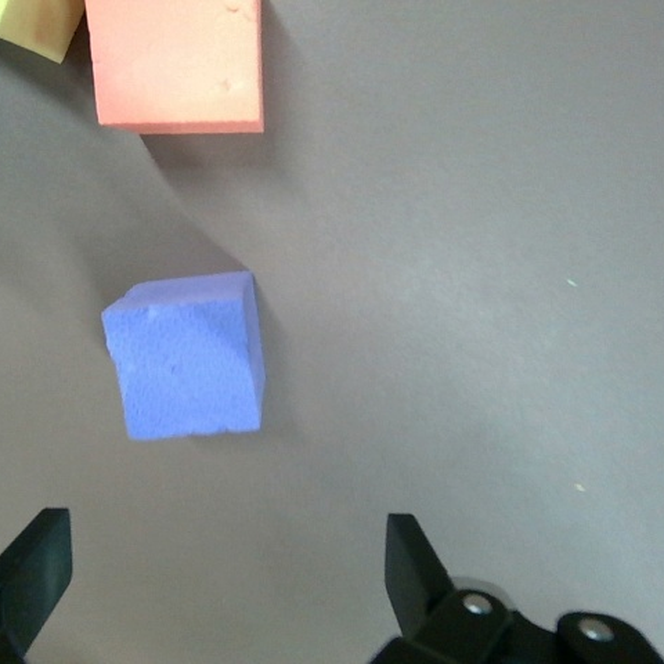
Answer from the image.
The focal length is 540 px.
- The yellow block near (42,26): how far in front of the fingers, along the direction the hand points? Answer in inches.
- 2.4 in
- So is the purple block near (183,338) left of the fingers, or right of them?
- Left
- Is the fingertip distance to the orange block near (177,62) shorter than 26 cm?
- Yes
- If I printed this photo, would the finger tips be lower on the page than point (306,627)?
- No
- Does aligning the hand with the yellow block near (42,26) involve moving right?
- No
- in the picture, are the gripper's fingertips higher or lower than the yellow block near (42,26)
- Lower
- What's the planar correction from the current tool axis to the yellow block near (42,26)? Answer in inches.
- Left 3.0 in and up 7.1 in
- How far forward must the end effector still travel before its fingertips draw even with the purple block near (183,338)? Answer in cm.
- 5.9 cm
